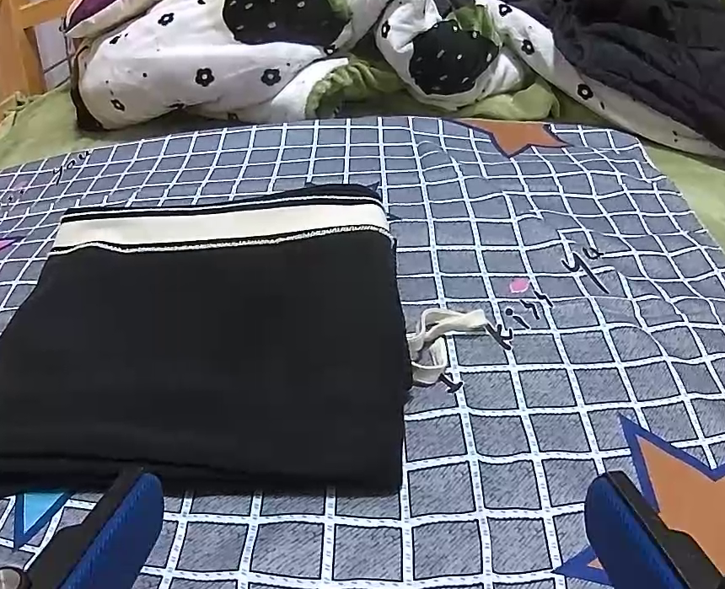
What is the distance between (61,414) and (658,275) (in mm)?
508

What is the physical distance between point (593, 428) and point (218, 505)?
0.238m

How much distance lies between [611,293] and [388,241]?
8.01 inches

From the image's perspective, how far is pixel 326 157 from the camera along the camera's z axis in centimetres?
61.9

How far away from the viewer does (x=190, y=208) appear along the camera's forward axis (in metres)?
0.422

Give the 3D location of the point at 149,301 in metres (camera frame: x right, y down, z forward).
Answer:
(-0.156, 0.003, 0.360)

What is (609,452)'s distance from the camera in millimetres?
290

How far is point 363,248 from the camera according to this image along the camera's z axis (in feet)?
1.215

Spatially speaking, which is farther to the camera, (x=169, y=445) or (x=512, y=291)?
(x=512, y=291)

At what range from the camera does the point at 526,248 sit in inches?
18.45

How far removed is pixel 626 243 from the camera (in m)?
0.480

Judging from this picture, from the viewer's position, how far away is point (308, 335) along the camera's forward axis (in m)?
0.326

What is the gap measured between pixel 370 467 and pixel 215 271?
0.615 feet

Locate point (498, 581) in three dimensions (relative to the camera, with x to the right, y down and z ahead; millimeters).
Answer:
(69, 145, 229)

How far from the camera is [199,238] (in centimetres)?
40.3

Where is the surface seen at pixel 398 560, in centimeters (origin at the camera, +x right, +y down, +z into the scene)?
(1.8, 13.7, 24.2)

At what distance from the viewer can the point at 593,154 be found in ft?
2.042

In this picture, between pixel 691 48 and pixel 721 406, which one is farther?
pixel 691 48

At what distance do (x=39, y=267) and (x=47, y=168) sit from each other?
0.925ft

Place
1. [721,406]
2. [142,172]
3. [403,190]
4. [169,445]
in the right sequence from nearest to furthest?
[169,445]
[721,406]
[403,190]
[142,172]

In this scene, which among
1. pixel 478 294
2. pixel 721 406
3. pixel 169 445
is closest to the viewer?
pixel 169 445

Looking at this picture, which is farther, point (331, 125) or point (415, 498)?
point (331, 125)

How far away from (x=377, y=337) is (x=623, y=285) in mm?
247
